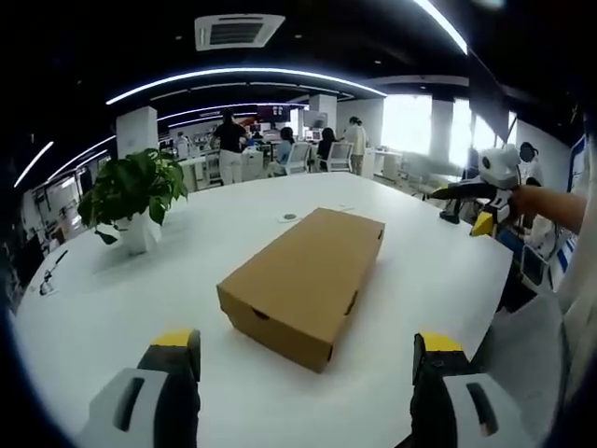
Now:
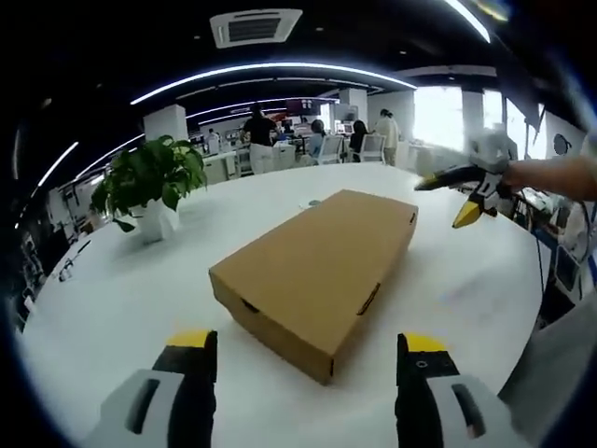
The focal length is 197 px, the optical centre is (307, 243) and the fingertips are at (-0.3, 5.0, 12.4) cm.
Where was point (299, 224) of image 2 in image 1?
[288, 243]
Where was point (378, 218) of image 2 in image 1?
[351, 238]
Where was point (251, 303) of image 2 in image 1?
[262, 312]
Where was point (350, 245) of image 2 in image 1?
[331, 262]
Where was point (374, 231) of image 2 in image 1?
[349, 250]
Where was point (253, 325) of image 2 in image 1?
[256, 329]
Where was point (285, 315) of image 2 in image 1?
[289, 318]
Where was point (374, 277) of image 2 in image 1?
[352, 286]
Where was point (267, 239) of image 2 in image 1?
[263, 257]
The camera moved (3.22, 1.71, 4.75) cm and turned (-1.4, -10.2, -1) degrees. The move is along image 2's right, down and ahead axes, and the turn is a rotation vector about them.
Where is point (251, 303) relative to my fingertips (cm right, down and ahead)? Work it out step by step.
Match in image 1: (262, 312)
Lens distortion: small
Without the rotation = (262, 312) rotated by (1.4, 10.2, 1) degrees = (297, 305)
Parallax in x = 297 - 251 = 46 px
Pixels from centre = 297 - 307 = -10 px
Depth = (focal length * move right - pixels from centre * move ahead) / parallax = (197 * 3.22 - (-10) * 4.75) / 46 = (634.34 - (-47.5)) / 46 = 681.84 / 46 = 14.8 cm
Right of the camera: about -4.5 cm
Down from the camera: about 4.8 cm
From the fingertips = (right, down, depth) - fingertips = (-4.5, 4.8, 14.8) - (-0.3, 5.0, 12.4) = (-4.2, -0.2, 2.4) cm
Between the fingers? no
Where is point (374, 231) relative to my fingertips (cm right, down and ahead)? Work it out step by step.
Match in image 1: (349, 250)
Lens distortion: too large to triangulate
Depth: about 23.6 cm
Right of the camera: about 8.3 cm
Down from the camera: about -1.5 cm
From the fingertips = (right, down, depth) - fingertips = (8.3, -1.5, 23.6) - (-0.3, 5.0, 12.4) = (8.6, -6.5, 11.2) cm
Between the fingers? no
